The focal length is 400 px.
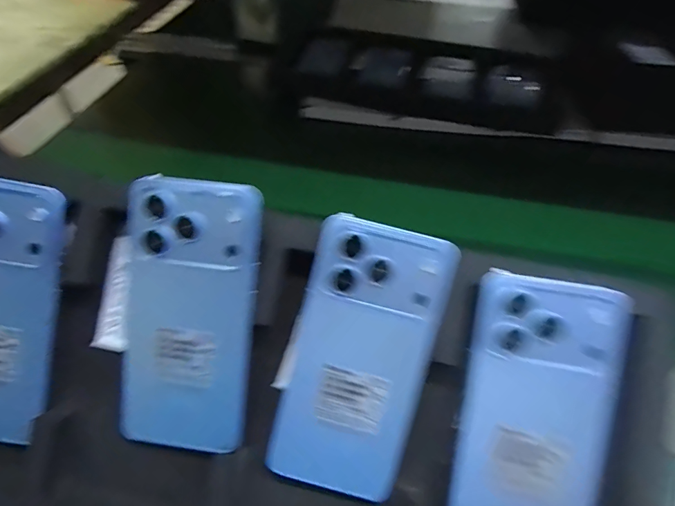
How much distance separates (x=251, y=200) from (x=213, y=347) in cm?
9.1

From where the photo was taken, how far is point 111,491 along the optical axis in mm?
247

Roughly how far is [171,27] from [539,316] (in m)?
1.11

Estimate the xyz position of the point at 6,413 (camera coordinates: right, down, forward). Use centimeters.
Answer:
(-21.0, 10.2, 24.1)

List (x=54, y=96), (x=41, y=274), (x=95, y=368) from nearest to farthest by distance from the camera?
1. (x=41, y=274)
2. (x=95, y=368)
3. (x=54, y=96)

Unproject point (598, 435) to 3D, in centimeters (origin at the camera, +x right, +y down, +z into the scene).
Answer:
(14.6, 10.3, 23.6)

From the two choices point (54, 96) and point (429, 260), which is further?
point (54, 96)

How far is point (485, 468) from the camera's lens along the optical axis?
24.0 cm

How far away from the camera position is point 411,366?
0.797 feet

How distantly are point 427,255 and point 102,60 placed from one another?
877 mm

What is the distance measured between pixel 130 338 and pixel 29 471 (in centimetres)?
10.2

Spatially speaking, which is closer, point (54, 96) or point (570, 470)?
point (570, 470)

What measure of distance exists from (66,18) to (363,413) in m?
1.00

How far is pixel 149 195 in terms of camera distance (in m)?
0.23

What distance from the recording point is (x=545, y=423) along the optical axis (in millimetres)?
238

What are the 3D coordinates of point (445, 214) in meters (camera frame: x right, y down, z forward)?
(0.158, -0.056, 0.603)

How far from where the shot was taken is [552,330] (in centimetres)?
23.9

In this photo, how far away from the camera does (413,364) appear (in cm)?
24.3

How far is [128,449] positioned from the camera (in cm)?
25.0

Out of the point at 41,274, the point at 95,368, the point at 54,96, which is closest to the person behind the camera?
the point at 41,274

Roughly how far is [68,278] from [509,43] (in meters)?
1.13

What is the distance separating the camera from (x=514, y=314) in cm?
23.8

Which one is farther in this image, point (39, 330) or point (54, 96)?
point (54, 96)
